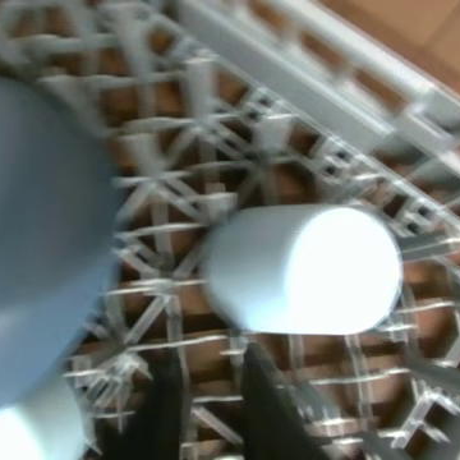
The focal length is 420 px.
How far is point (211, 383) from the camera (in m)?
0.277
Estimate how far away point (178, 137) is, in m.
0.301
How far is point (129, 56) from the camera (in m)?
0.268
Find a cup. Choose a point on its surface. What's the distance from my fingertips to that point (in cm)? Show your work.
Where the fingertips would meet: pixel (215, 380), depth ~ 9.5 cm
Cup: pixel (303, 262), depth ~ 18.2 cm
Ahead = object depth - fingertip depth = 18.2 - 9.5 = 8.7 cm
Right of the fingertips ~ 3.8 cm
Down from the fingertips ~ -2.0 cm
Total distance = sqrt(ahead**2 + right**2 + down**2) = sqrt(8.7**2 + 3.8**2 + (-2.0)**2) = 9.7 cm
